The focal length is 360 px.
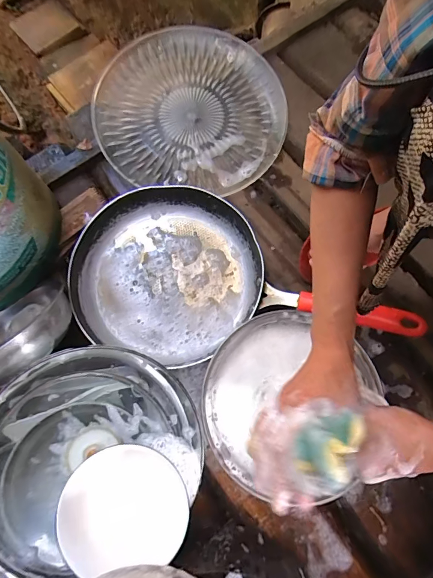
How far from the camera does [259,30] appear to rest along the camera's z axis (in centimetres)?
117.6

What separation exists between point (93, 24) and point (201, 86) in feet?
5.973

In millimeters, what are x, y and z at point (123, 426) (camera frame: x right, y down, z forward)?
(-109, 161, 445)

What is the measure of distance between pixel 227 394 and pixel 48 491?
230 mm

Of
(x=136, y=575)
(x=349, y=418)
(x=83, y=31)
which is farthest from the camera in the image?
(x=83, y=31)

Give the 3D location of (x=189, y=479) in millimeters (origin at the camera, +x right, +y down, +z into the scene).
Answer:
(-30, 218, 434)

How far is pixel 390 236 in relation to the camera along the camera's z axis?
36.5 cm

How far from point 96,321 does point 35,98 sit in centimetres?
190.1

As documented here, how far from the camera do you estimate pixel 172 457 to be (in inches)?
17.35

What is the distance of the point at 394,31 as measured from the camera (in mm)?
204

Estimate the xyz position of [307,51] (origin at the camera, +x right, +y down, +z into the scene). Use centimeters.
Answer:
(18.1, -47.3, 67.5)

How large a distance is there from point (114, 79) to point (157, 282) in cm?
38.4

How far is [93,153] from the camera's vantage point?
2.061ft

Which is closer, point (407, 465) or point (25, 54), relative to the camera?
point (407, 465)

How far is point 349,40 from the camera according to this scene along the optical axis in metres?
0.672

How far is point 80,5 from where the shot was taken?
198.3 centimetres

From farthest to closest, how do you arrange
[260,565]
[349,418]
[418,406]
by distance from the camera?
[418,406] > [260,565] > [349,418]

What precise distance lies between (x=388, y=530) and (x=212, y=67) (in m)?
0.792

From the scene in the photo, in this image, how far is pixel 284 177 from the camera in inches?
24.44

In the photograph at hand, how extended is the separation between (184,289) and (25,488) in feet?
1.018

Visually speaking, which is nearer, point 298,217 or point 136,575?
point 136,575

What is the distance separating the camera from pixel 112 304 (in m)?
0.573
